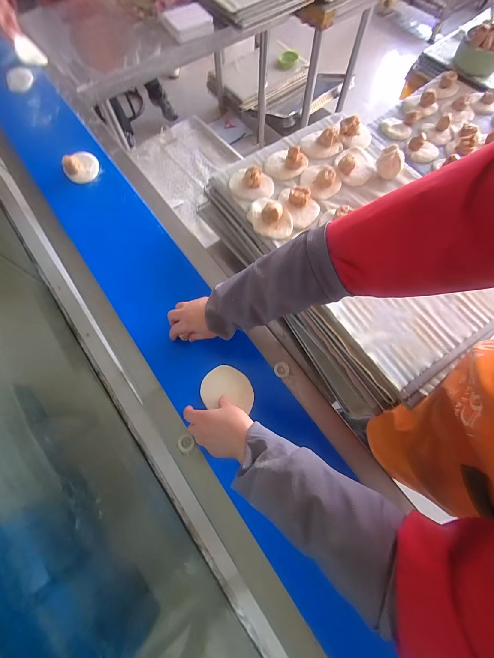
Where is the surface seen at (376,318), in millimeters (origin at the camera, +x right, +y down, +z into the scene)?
(237, -18, 472)

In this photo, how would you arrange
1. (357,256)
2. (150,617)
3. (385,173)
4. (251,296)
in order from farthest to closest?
1. (150,617)
2. (385,173)
3. (251,296)
4. (357,256)

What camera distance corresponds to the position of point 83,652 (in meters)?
0.726

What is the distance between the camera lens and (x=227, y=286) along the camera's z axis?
40.6 cm

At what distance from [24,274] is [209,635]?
1.518 m

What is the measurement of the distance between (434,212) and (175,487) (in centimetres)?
94.4

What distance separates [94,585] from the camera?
0.895 m

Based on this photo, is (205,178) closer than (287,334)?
No

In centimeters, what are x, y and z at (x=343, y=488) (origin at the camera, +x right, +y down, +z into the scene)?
(11.4, 18.8, 30.5)

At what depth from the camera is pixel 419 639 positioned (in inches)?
8.63

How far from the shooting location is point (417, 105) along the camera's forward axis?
0.740m

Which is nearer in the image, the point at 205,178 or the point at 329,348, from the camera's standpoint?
the point at 329,348

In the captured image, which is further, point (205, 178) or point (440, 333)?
point (205, 178)

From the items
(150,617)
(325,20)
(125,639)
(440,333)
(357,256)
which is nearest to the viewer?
(357,256)

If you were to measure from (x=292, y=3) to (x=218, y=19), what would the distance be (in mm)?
298

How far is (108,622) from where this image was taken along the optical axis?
839mm

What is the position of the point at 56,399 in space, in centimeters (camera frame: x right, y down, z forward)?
(-64.1, 23.9, 87.0)

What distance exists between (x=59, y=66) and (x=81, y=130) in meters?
0.448

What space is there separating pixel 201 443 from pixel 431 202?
441mm

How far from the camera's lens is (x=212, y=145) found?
3.103 ft

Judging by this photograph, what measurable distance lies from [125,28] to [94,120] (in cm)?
64.1

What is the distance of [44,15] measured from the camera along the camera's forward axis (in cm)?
99.7

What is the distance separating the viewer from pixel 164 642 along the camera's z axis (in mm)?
926
